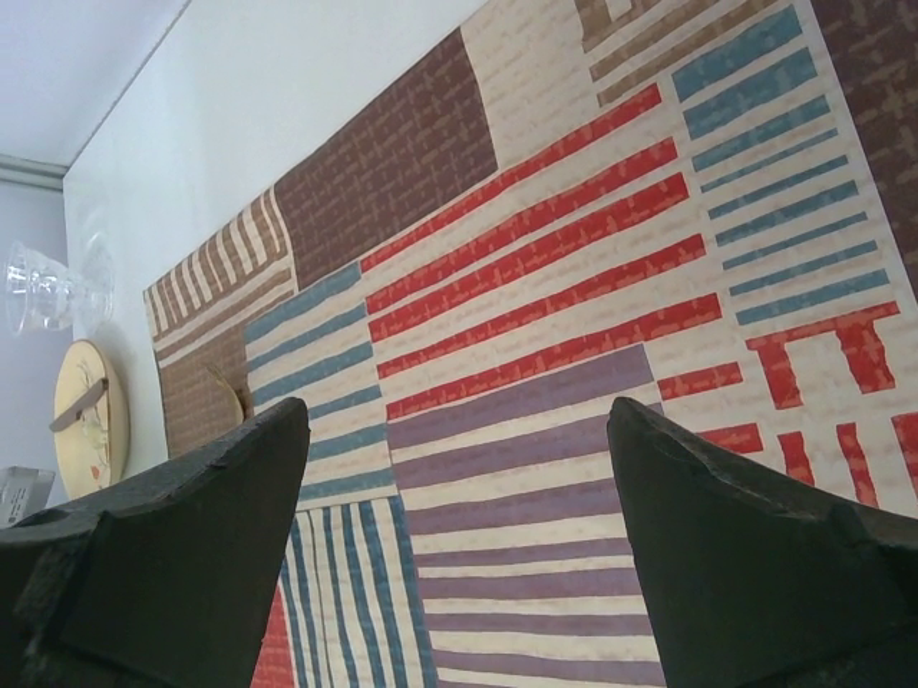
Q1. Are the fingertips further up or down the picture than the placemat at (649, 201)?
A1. down

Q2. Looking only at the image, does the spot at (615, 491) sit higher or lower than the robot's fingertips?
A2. lower

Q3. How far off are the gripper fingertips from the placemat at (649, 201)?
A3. 14.0 centimeters

